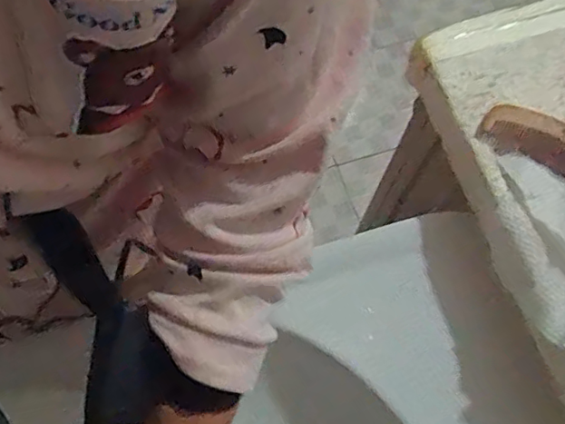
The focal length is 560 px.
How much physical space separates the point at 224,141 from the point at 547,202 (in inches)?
11.95

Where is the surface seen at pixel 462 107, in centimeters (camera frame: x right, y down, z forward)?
(15.9, -9.1, 51.4)

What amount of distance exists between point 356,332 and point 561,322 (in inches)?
6.83

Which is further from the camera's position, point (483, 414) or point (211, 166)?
point (483, 414)

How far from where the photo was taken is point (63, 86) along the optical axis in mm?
217

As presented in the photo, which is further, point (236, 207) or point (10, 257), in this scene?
point (10, 257)

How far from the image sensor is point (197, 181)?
313mm

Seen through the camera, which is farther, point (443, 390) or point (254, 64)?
point (443, 390)

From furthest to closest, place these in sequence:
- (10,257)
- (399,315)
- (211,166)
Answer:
(399,315) → (10,257) → (211,166)

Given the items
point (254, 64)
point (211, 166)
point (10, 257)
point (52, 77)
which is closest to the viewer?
point (52, 77)

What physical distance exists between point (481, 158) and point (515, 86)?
0.271 ft

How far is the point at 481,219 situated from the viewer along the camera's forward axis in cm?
50.5

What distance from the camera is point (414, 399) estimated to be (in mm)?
511

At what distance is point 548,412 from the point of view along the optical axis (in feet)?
1.52

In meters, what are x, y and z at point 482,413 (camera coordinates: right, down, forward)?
(0.178, 0.180, 0.498)

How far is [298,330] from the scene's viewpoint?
525 millimetres

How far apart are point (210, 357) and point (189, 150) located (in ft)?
0.38

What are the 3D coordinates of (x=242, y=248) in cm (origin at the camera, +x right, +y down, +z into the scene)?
(-2.2, 2.0, 30.8)

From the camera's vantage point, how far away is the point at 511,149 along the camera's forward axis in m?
0.50

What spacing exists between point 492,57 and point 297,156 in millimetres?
325

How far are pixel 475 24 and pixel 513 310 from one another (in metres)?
0.27

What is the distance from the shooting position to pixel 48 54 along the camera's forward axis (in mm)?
204

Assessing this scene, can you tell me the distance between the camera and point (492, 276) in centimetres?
50.5
